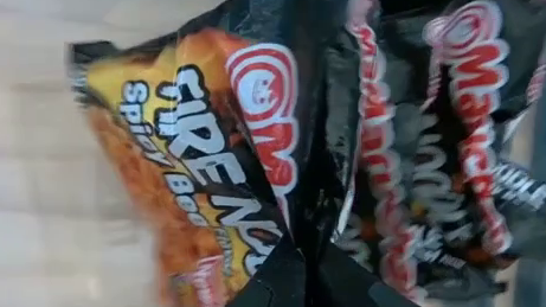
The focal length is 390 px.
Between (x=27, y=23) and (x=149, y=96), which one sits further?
(x=27, y=23)

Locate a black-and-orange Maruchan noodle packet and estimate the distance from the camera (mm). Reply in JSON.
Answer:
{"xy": [194, 141], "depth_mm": 112}

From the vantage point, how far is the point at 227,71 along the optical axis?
9.7cm

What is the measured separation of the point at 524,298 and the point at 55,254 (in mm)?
275

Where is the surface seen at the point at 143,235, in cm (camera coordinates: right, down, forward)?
(-6.7, 4.3, 19.8)

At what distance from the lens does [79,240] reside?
19.1 cm

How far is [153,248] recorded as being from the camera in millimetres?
198

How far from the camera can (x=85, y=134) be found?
0.194 m

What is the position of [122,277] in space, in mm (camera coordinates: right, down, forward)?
(-78, 65, 195)

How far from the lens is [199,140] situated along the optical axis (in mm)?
112

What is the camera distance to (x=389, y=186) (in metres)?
0.129

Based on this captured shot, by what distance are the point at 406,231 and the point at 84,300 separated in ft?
0.530

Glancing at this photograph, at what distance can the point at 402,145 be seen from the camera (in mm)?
132

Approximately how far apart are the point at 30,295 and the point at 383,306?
0.629ft

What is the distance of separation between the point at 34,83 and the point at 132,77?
4.09 inches

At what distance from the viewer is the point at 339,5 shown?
9.6cm

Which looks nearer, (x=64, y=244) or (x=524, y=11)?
(x=524, y=11)

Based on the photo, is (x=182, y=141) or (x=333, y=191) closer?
(x=333, y=191)
